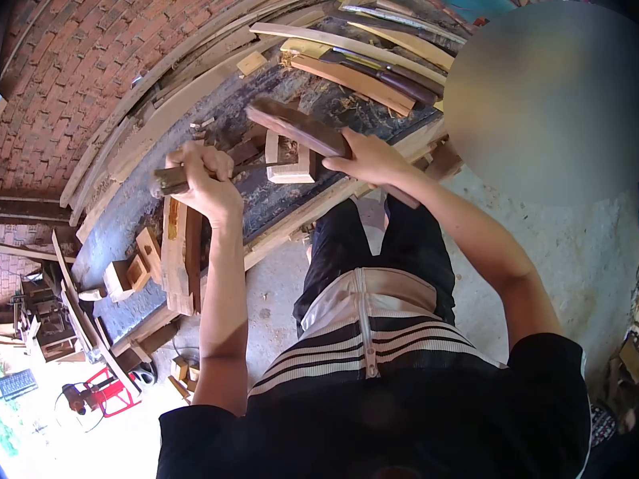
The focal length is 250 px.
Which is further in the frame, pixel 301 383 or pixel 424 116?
pixel 424 116

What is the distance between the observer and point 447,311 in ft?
1.23

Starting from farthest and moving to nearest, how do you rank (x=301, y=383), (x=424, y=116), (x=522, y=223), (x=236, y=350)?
1. (x=522, y=223)
2. (x=424, y=116)
3. (x=236, y=350)
4. (x=301, y=383)

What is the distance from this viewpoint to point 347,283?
16.16 inches

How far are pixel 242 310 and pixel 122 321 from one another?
0.61 metres

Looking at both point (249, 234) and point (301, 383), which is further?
point (249, 234)

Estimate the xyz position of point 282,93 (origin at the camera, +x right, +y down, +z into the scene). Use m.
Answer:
(-0.083, -0.344, 0.499)

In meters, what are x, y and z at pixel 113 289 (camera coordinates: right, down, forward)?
(-0.591, 0.145, 0.511)

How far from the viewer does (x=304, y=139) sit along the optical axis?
37.8cm

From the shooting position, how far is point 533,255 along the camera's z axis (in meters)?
1.06

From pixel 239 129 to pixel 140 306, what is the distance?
57.5cm

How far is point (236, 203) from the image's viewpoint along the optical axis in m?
0.29

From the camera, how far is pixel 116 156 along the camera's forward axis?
812 mm

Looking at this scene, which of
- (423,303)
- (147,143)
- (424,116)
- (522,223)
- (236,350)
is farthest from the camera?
(522,223)

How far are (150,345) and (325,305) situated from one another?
1.22m

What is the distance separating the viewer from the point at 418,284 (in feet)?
1.29

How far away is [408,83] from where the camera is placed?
409 mm

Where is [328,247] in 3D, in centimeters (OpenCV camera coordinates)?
(2.2, 1.9, 60.1)

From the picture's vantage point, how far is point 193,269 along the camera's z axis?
48.2cm

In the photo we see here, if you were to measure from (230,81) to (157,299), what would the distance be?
0.61 m

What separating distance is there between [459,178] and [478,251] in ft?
3.08

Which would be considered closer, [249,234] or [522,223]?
[249,234]

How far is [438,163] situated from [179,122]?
2.965 feet
